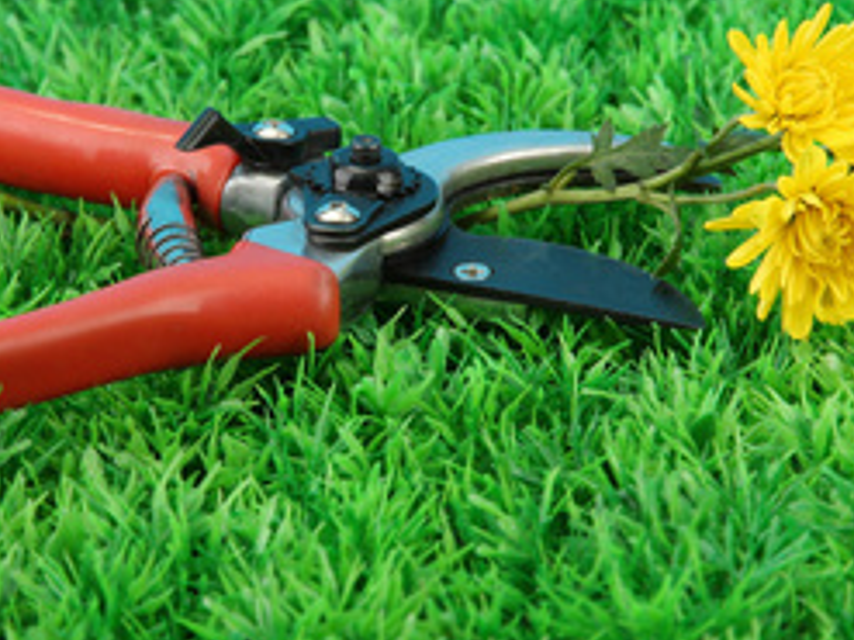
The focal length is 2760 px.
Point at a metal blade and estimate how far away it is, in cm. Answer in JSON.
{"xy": [541, 278], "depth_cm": 56.2}
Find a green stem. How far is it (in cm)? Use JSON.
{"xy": [648, 188], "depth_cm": 58.3}
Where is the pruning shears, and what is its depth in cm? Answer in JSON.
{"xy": [181, 295], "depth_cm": 52.9}
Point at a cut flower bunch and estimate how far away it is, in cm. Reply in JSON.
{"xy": [845, 167], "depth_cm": 53.2}
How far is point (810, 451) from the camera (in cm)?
53.3
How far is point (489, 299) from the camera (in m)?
0.562
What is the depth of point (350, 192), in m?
0.569
